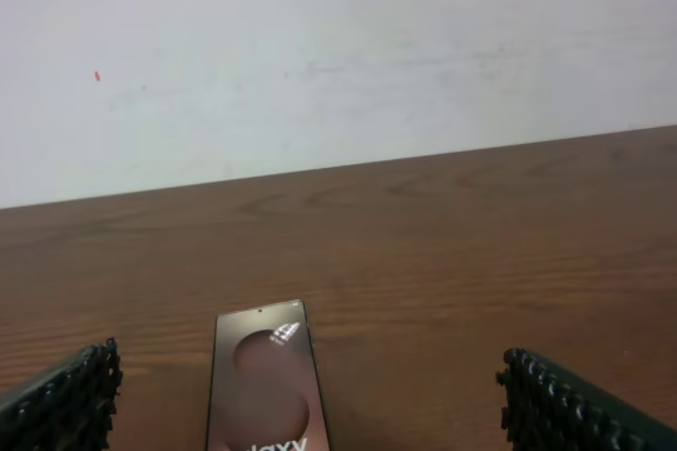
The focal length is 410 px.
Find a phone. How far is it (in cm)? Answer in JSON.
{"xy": [265, 400], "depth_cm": 28.1}
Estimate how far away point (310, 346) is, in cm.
32.0
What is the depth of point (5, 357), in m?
0.331
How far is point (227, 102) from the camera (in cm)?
55.8
